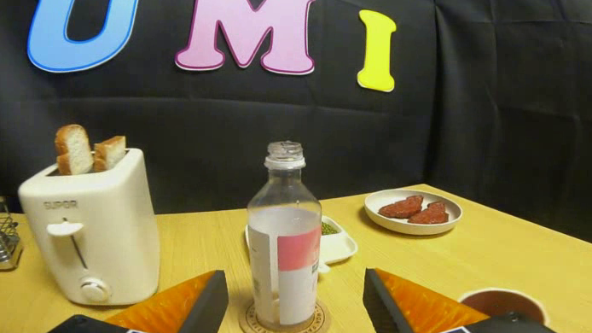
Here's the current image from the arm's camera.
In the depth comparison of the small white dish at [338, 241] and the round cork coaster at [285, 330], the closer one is the round cork coaster.
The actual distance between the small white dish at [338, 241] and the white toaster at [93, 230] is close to 33.4cm.
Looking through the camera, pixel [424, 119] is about 102.0cm away.
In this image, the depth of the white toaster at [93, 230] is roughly 19.8cm.
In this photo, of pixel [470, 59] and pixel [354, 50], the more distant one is pixel [470, 59].
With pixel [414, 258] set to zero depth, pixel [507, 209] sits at 47.7cm.
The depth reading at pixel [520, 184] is 80.8cm.
